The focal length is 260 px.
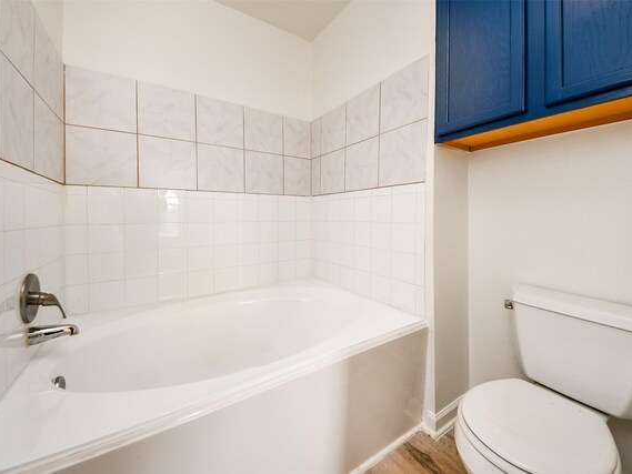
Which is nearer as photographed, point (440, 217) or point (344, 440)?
point (344, 440)

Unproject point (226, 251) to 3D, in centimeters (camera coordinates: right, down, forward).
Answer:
(-60, 10, 175)

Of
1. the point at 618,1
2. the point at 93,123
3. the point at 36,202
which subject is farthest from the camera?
the point at 93,123

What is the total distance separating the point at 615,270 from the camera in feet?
3.25

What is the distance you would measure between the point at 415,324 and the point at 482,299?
435 mm

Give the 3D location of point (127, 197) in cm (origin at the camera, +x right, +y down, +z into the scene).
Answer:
(-104, -22, 145)

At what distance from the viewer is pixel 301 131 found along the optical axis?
206 centimetres

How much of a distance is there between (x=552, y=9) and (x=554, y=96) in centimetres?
28

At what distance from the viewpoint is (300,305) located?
1715 mm

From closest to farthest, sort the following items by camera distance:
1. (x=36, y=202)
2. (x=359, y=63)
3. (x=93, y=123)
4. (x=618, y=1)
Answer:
(x=618, y=1) < (x=36, y=202) < (x=93, y=123) < (x=359, y=63)

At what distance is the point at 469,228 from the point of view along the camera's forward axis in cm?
143

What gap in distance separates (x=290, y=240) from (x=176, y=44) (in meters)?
1.40

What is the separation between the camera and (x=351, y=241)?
1.75 m

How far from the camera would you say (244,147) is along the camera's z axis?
70.8 inches

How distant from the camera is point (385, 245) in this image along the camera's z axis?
151 centimetres

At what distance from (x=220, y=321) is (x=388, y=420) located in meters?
0.99

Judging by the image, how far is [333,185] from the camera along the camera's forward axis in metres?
1.89

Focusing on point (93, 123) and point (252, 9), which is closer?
point (93, 123)

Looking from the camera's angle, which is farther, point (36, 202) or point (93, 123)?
point (93, 123)

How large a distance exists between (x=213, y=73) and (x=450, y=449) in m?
2.43

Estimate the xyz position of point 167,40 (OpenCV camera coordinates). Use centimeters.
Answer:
(-86, -114, 153)

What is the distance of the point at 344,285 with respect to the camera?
1813 mm

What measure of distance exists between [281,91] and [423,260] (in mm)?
1575
